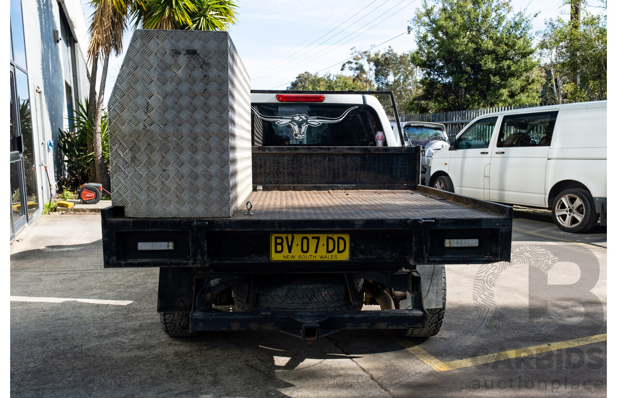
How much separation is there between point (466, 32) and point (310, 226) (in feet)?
84.6

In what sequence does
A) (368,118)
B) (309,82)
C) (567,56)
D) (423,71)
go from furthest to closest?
(309,82), (423,71), (567,56), (368,118)

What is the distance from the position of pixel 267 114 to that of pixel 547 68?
108 ft

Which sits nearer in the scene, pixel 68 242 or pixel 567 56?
pixel 68 242

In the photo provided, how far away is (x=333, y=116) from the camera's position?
18.4ft

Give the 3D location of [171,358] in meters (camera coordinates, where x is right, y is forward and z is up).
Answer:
(-1.00, 3.63, -1.17)

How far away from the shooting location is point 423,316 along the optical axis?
10.4 ft

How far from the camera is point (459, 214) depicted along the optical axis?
3186 mm

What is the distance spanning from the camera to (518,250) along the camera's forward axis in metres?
7.19

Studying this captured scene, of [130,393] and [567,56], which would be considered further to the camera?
[567,56]

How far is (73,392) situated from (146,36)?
224cm

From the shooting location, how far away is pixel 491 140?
9.62 meters

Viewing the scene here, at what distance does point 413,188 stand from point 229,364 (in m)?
2.51

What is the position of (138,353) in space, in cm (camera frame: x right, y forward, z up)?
(-128, 371, -116)

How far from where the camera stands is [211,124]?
2932mm

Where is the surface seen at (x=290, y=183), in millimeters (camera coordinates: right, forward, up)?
(-188, 5145, 161)

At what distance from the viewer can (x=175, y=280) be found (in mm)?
3354

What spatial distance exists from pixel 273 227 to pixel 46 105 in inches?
408

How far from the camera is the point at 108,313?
4.60 metres

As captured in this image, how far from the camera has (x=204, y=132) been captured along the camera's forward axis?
2926 mm

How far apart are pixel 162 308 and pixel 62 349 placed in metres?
1.04

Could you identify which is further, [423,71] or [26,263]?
[423,71]

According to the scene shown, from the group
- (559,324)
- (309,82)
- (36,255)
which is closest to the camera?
(559,324)
